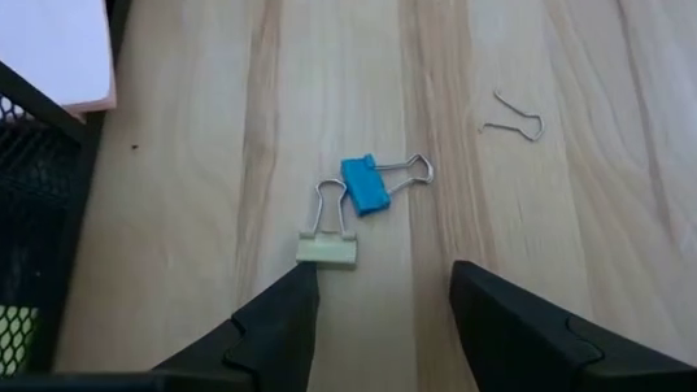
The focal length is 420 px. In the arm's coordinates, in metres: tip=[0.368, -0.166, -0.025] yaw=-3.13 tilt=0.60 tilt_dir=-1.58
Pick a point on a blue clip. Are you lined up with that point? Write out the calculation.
Blue clip: at (365, 182)
Spot straight below the gripper: (378, 278)
Error right in the picture: about -0.003 m
Error up in the picture: about 0.026 m
Picture right, in the arm's axes = (cos(yaw), sin(yaw)) = (cos(-3.13), sin(-3.13)) = (-1.000, -0.012)
Picture up, in the arm's axes = (-sin(yaw), cos(yaw)) = (0.012, -1.000)
Move = error right * picture right + error up * picture up = -0.003 * (-1.000, -0.012) + 0.026 * (0.012, -1.000) = (0.003, -0.026) m
Goal = tip + move = (0.368, -0.166) + (0.003, -0.026) = (0.371, -0.192) m
Distance to move = sqrt(0.003^2 + (-0.026)^2) = 0.026 m
Lined up (within 0.02 m)? 0.026 >= 0.02, so no
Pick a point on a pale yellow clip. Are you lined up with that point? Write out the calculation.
Pale yellow clip: at (327, 251)
Spot straight below the gripper: (378, 278)
Error right in the picture: about -0.013 m
Error up in the picture: about 0.007 m
Picture right, in the arm's axes = (cos(yaw), sin(yaw)) = (cos(-3.13), sin(-3.13)) = (-1.000, -0.012)
Picture up, in the arm's axes = (-sin(yaw), cos(yaw)) = (0.012, -1.000)
Move = error right * picture right + error up * picture up = -0.013 * (-1.000, -0.012) + 0.007 * (0.012, -1.000) = (0.013, -0.007) m
Goal = tip + move = (0.368, -0.166) + (0.013, -0.007) = (0.381, -0.173) m
Distance to move = sqrt(0.013^2 + (-0.007)^2) = 0.015 m
Lined up (within 0.02 m)? 0.015 < 0.02, so yes
